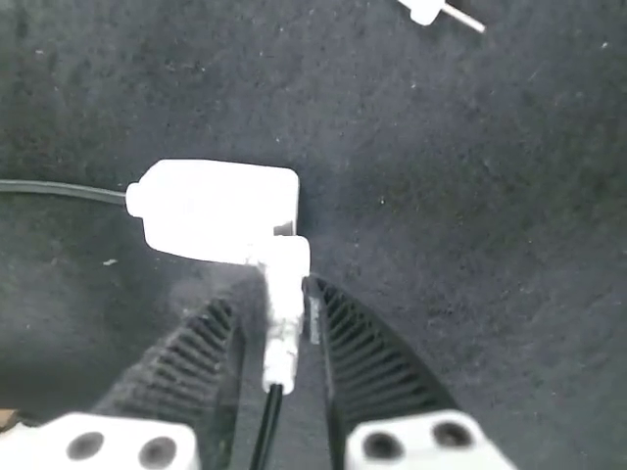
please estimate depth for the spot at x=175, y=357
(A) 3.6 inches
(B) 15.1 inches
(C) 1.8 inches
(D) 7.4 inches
(A)
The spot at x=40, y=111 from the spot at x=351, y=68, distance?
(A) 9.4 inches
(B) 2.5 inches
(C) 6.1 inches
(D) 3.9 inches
(D)
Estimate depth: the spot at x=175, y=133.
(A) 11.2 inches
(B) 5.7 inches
(B)
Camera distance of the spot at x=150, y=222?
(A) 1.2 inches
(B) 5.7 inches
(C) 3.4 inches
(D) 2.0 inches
(B)
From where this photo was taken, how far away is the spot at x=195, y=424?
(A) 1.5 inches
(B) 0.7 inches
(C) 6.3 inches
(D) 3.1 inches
(D)
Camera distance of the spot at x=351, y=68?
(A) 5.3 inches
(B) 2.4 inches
(A)
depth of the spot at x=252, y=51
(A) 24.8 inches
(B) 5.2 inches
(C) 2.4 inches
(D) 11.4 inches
(B)
